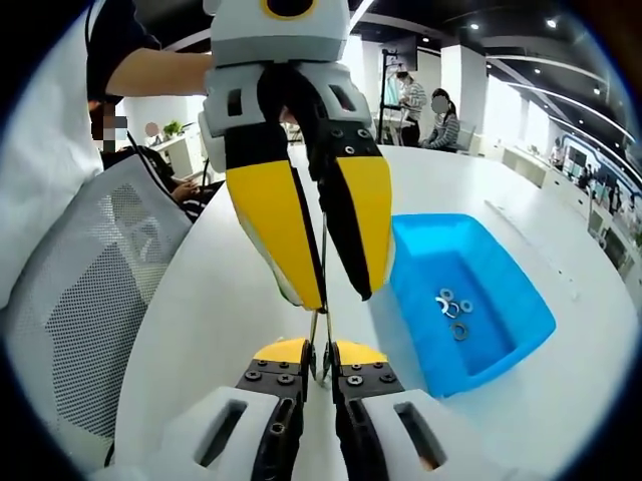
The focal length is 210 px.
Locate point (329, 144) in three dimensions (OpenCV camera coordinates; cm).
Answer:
(0.3, -3.8, 7.3)

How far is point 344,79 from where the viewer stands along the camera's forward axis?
9.0 centimetres

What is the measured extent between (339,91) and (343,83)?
10mm

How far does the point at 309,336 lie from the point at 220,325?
0.264ft

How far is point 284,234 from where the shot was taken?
6.2cm

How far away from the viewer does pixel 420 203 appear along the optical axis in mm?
331

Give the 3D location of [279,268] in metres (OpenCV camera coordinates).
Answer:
(-0.013, 0.007, 0.063)

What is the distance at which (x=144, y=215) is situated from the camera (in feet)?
0.73

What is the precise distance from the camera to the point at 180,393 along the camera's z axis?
0.11 meters

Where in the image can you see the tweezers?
(313, 327)

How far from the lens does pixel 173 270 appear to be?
0.22 m

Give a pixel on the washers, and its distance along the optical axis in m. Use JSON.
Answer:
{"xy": [448, 306], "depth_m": 0.166}

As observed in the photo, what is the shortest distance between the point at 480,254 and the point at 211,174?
1.24m

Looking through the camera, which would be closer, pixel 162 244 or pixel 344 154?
pixel 344 154

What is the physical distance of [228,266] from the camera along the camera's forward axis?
223 millimetres

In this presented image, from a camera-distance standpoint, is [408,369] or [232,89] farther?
[408,369]

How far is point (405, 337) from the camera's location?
0.501 ft

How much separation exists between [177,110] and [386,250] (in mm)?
4592
